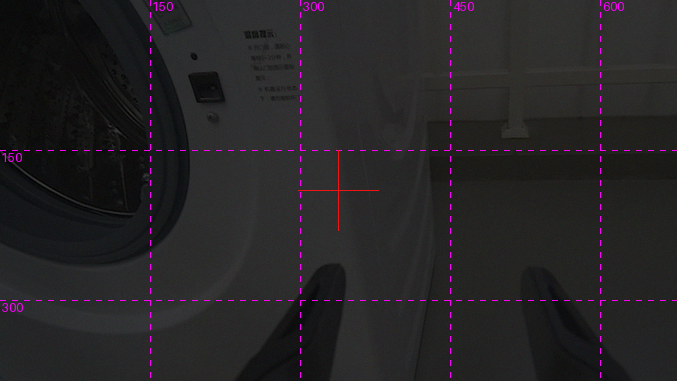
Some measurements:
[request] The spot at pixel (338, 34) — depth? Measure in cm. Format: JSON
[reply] {"result_cm": 30.6}
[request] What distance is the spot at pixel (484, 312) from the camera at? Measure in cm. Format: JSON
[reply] {"result_cm": 66.2}
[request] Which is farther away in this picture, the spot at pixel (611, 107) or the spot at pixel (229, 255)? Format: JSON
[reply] {"result": "spot at pixel (611, 107)"}
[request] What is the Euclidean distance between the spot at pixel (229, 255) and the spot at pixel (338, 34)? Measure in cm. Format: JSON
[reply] {"result_cm": 21.2}
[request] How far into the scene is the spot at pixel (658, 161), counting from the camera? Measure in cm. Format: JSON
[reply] {"result_cm": 85.6}
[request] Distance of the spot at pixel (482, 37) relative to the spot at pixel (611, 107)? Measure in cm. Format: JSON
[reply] {"result_cm": 38.4}
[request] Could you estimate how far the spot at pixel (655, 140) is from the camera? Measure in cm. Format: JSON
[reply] {"result_cm": 89.4}
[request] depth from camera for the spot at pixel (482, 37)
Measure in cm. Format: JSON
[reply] {"result_cm": 95.4}
